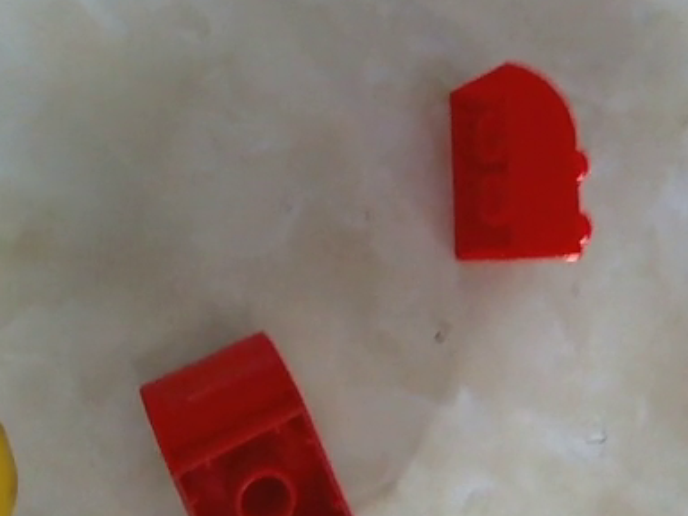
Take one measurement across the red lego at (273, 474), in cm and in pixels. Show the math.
Physical span ≈ 3.1 cm
Edge pixels: (189, 512), (323, 452)
Span in the image = √((323 - 189)² + (512 - 452)²) = 147 px
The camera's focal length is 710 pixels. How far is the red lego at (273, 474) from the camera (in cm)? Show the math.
Distance from the camera = focal length × physical span / span in the image = 710 × 3.1 / 147 = 15.0 cm
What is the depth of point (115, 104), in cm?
17.1
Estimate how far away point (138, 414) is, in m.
0.17
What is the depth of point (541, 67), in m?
0.21
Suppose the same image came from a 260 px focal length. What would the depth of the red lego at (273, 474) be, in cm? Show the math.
Distance from the camera = focal length × physical span / span in the image = 260 × 3.1 / 147 = 5.5 cm
